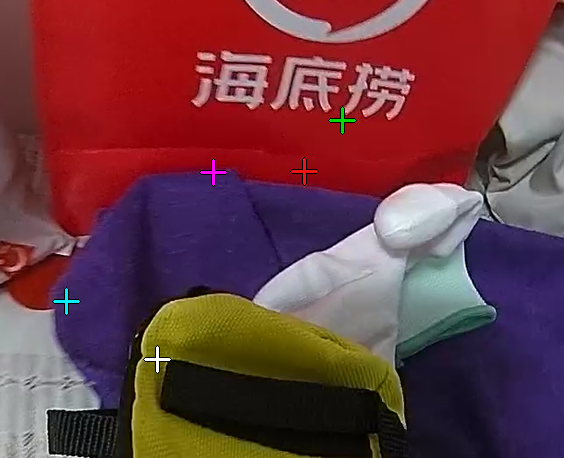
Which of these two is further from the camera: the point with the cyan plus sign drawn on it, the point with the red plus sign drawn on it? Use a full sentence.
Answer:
Between the point with the cyan plus sign drawn on it and the point with the red plus sign drawn on it, the greater distance from the camera belongs to the point with the red plus sign drawn on it.
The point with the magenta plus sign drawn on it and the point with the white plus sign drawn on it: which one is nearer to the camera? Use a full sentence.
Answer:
Between the point with the magenta plus sign drawn on it and the point with the white plus sign drawn on it, the one more in the foreground is the point with the white plus sign drawn on it.
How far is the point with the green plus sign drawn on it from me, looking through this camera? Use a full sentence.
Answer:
Looking through the camera, the point with the green plus sign drawn on it is about 0.246 meters away.
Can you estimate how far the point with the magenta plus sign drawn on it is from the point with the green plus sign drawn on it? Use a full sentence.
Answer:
The point with the green plus sign drawn on it and the point with the magenta plus sign drawn on it sit about 0.063 meters from each other.
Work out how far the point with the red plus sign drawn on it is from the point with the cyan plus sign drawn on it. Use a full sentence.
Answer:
The real-world distance between the point with the red plus sign drawn on it and the point with the cyan plus sign drawn on it is approximately 0.131 meters.
